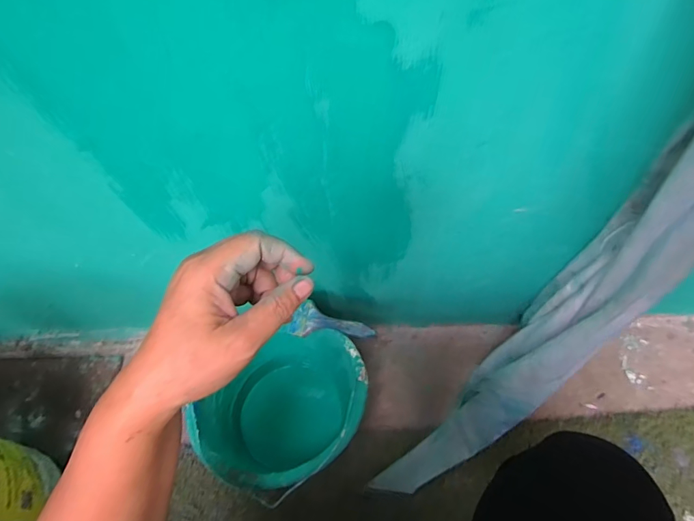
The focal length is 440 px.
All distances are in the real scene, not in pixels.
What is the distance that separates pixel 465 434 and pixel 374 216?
377mm

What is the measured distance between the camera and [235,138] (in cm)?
46.5

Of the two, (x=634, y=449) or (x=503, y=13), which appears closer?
(x=503, y=13)

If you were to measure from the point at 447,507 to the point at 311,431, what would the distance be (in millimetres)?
240

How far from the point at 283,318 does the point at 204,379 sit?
56 mm

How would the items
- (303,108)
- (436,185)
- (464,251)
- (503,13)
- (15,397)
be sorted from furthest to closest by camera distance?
(15,397), (464,251), (436,185), (303,108), (503,13)

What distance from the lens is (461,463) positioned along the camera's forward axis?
687 mm

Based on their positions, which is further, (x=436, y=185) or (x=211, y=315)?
(x=436, y=185)

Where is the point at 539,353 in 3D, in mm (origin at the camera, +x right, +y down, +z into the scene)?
(246, 118, 551)

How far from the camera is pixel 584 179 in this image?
493mm

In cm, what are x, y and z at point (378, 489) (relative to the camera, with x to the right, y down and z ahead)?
(5.0, 35.4, 69.7)

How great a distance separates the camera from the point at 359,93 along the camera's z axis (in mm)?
412

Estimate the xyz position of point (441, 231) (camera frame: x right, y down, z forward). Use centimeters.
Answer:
(13.1, -4.0, 59.7)

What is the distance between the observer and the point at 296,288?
0.939ft

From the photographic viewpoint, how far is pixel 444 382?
0.772 metres

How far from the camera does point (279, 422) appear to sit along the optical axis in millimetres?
730

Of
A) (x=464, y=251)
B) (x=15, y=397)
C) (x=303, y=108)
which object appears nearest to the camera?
(x=303, y=108)

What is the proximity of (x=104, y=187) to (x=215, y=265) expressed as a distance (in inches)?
13.66

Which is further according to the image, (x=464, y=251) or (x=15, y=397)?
(x=15, y=397)

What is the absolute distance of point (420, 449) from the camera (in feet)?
2.305

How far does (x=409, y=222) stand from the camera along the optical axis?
1.891ft

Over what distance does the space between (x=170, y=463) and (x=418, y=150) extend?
364 mm

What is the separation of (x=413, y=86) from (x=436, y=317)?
49.5 centimetres
